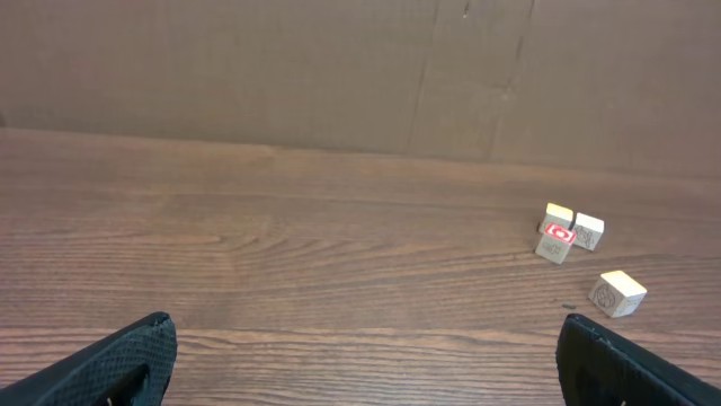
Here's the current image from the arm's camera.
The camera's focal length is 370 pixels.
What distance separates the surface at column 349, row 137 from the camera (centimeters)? Roughly 61 cm.
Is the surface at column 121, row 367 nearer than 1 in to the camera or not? Nope.
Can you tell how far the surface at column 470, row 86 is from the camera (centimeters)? I'd estimate 59 cm.
